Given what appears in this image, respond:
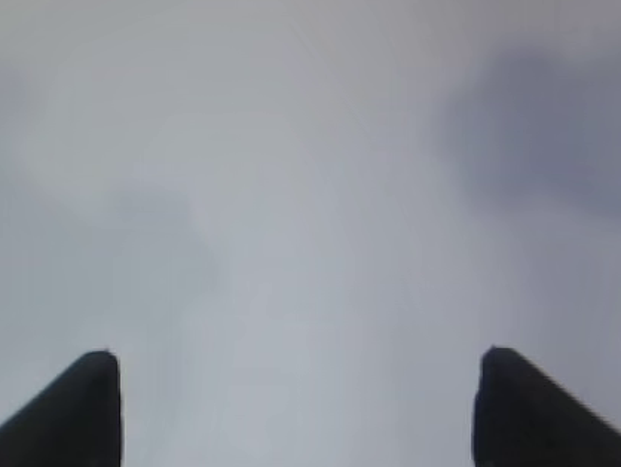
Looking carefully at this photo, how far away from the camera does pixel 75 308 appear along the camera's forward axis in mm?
333

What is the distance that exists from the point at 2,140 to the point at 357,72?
0.171 meters

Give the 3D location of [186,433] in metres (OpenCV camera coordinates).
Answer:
(-0.054, 0.087, 0.322)

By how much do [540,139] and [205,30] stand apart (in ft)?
0.516

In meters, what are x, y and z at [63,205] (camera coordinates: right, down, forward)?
(-0.116, -0.013, 0.338)

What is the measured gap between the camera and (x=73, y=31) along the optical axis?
344 mm

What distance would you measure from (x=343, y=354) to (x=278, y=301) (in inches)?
1.43

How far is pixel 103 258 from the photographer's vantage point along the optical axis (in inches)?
13.12

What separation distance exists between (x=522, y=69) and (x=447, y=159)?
0.050 metres

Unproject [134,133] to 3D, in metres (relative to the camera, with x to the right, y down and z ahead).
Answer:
(-0.082, -0.047, 0.336)

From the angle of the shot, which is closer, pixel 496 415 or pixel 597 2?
pixel 496 415

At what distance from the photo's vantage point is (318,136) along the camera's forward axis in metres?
0.326

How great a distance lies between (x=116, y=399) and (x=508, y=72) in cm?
25.2

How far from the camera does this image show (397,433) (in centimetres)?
31.1

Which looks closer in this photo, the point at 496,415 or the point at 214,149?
the point at 496,415

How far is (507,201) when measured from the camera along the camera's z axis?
313 mm

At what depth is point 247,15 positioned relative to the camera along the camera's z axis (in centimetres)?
33.4

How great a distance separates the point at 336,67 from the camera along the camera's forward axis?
1.073ft

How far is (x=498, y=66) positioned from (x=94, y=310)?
0.210m

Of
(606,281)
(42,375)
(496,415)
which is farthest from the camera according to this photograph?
(42,375)

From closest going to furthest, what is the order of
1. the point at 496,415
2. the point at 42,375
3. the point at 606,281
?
the point at 496,415
the point at 606,281
the point at 42,375

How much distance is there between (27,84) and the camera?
13.58 inches
